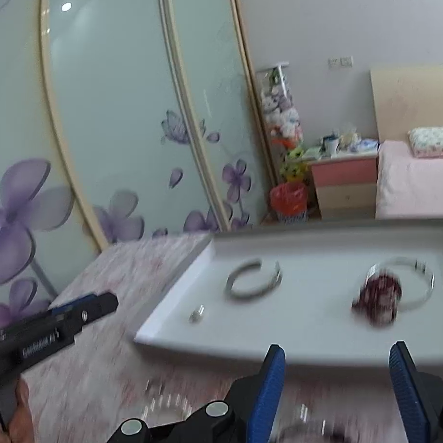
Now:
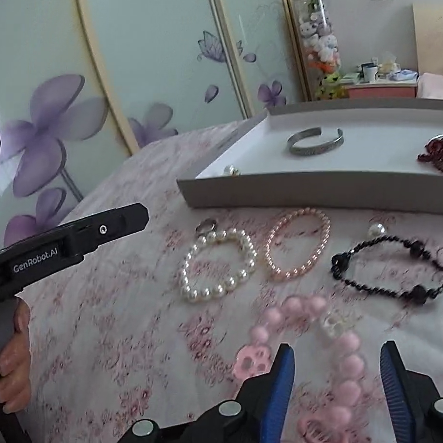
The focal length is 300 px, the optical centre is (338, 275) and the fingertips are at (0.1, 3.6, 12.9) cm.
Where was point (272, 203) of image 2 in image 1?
[210, 366]
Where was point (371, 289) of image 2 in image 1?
out of view
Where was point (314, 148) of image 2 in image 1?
[251, 291]
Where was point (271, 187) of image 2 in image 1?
[204, 359]
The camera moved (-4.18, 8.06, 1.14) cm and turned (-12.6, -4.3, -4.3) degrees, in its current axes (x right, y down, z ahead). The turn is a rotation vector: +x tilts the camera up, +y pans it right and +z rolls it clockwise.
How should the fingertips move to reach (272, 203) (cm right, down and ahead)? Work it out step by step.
Match in image 1: (210, 366)
Lens distortion: too large to triangulate
Depth ≈ 24.1 cm
Right of the camera ≈ -5.5 cm
Down from the camera ≈ -6.0 cm
Offset = (right, down, depth) - fingertips = (-5.5, -6.0, 24.1) - (0.1, 3.6, 12.9) = (-5.6, -9.6, 11.2) cm
Between the fingers? no
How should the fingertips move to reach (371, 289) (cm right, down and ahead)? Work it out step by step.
Match in image 1: out of view, so can't triangulate
Depth ≈ 16.9 cm
Right of the camera = (x - centre x) · depth / focal length = (371 - 338) · 16.9 / 300 = 1.9 cm
Down from the camera = (y - centre y) · depth / focal length = (289 - 275) · 16.9 / 300 = 0.8 cm
Offset = (right, down, depth) - fingertips = (1.9, 0.8, 16.9) - (0.1, 3.6, 12.9) = (1.8, -2.8, 4.0) cm
Between the fingers? no
